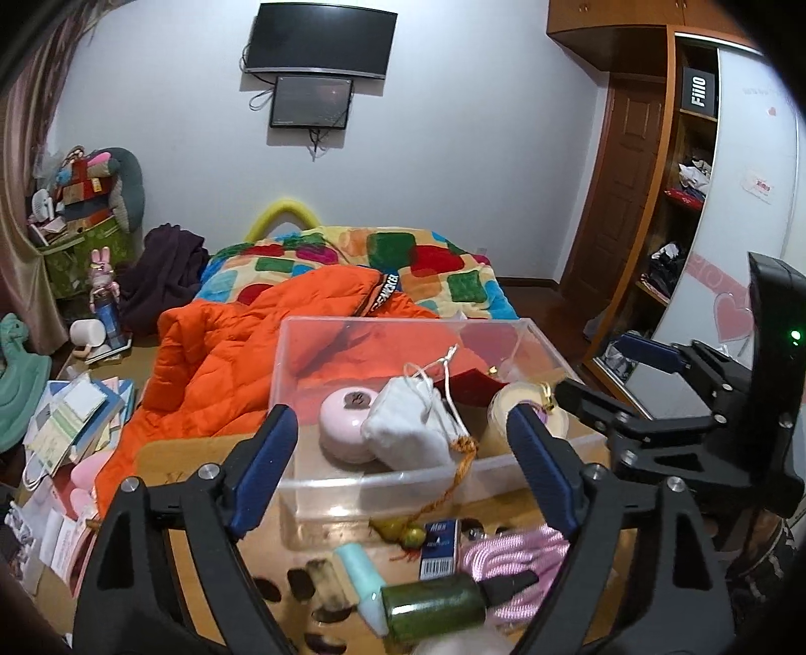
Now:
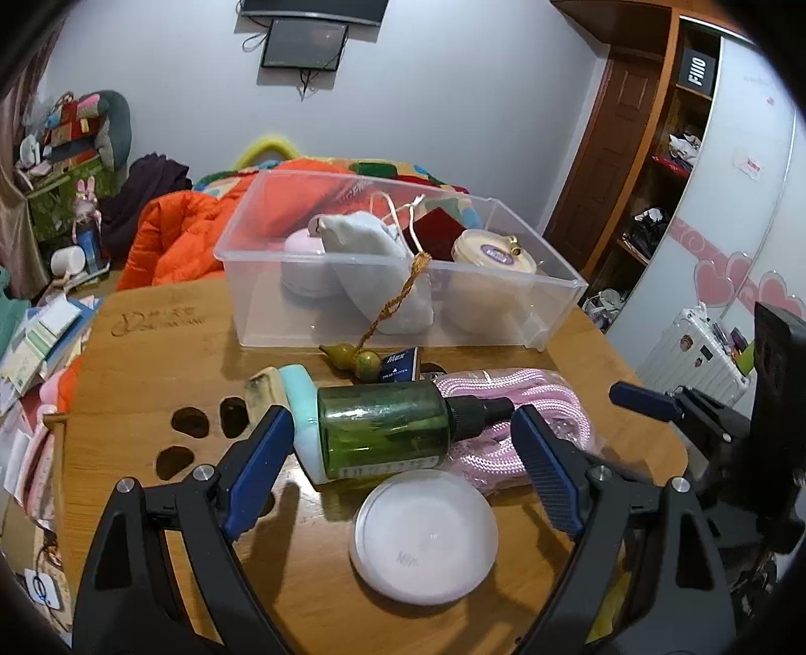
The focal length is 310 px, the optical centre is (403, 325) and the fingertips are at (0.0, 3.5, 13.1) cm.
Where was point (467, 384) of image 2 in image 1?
[499, 556]
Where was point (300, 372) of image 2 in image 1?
[358, 552]
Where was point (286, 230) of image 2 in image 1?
[313, 361]
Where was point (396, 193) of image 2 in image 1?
[427, 335]
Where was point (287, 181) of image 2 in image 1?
[317, 325]
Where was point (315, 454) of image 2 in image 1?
[378, 617]
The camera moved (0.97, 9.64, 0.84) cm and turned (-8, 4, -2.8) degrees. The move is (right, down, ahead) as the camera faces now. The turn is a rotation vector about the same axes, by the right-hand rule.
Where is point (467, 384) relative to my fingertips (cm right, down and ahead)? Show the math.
In image 1: (499, 556)
Lens distortion: too large to triangulate
Estimated depth ≈ 18.4 cm
Right of the camera = (x - centre x) * depth / focal length = (467 - 403) * 18.4 / 310 = 3.8 cm
Down from the camera = (y - centre y) * depth / focal length = (384 - 325) * 18.4 / 310 = 3.5 cm
Offset = (right, down, depth) - fingertips = (3.8, 3.5, 18.4) - (0.0, 3.5, 13.1) = (3.8, 0.0, 5.3) cm
Would closing now pinch that exact spot? no
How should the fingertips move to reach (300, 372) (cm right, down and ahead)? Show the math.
In image 1: (358, 552)
Lens distortion: too large to triangulate
Estimated depth ≈ 17.2 cm
Right of the camera ≈ -6.0 cm
Down from the camera ≈ 2.7 cm
Offset = (right, down, depth) - fingertips = (-6.0, 2.7, 17.2) - (0.0, 3.5, 13.1) = (-6.0, -0.8, 4.1) cm
Would closing now pinch that exact spot? no
